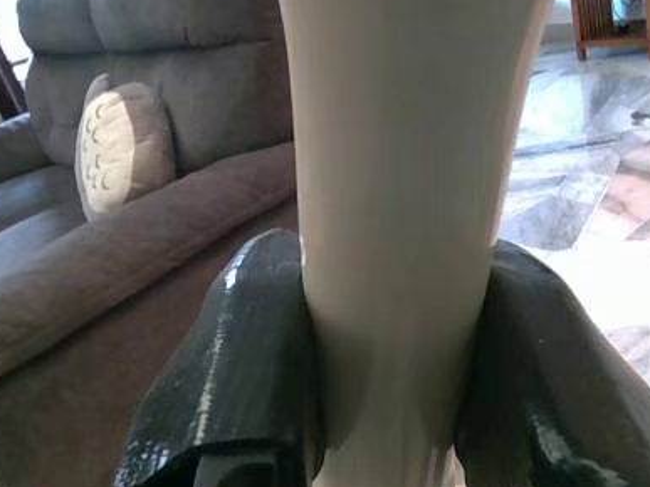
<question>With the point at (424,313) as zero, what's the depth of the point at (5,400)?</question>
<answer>0.798 meters</answer>
